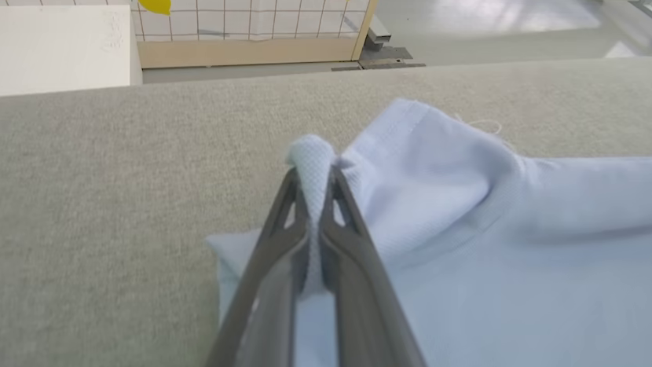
Point <187, 285> is at a depth of 0.153 meters.
Point <184, 106> lies at a distance from point <187, 285> of about 0.116 meters.
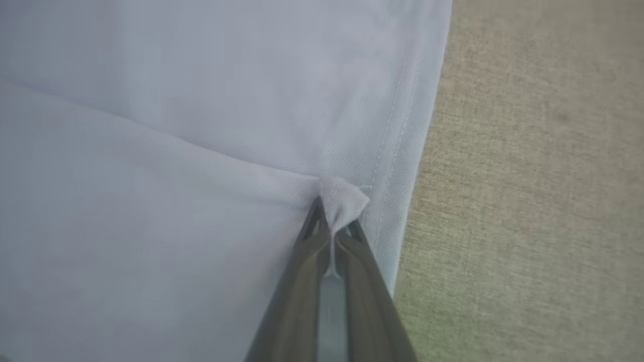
Point <288, 121> is at a depth of 0.105 meters.
Point <158, 289> lies at a distance from point <182, 199> of about 0.035 meters.
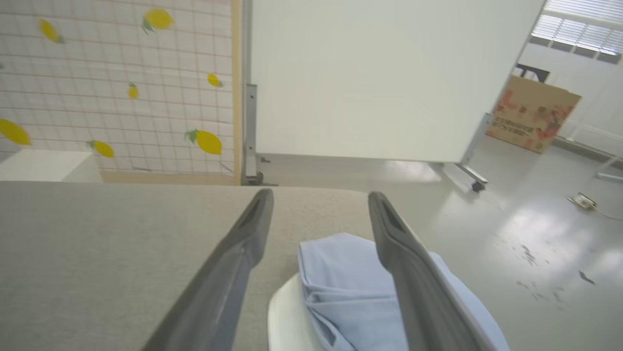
Point <58, 95> is at a depth of 0.662 meters.
Point <448, 201> lies at a distance from point <62, 278> of about 1.271 meters.
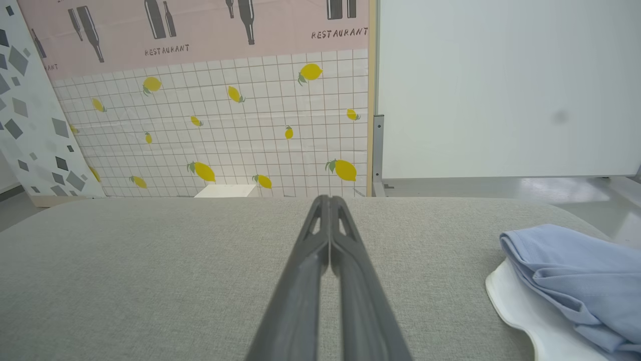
Point <523, 325> is at a depth of 0.215 meters.
Point <143, 168> lies at a distance from point <419, 277> of about 1.196 meters.
